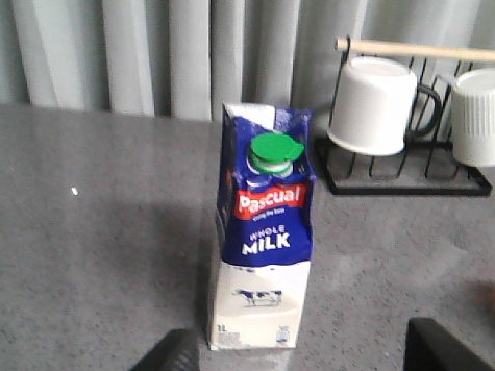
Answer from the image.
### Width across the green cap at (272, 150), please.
Probably around 3.2 cm.

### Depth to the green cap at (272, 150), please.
34.1 cm.

